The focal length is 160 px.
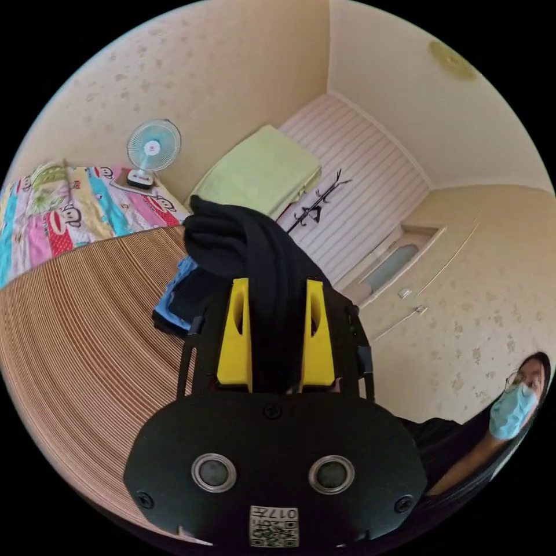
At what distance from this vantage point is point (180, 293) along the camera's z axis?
43.0 centimetres
